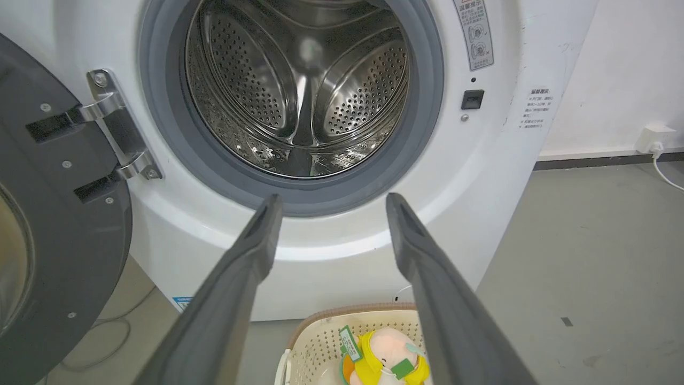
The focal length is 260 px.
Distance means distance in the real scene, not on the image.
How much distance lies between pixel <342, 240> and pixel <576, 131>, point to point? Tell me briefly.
Best guess: 97.2 cm.
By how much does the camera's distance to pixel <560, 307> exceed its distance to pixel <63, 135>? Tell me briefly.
Pixel <560, 307> sits 32.7 cm further back.
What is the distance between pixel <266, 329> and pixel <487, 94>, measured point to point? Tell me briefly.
approx 60.9 cm
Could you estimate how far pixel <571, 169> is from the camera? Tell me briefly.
Roughly 95.0 cm from the viewpoint.
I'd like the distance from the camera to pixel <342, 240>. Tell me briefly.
It's 43.7 cm away.
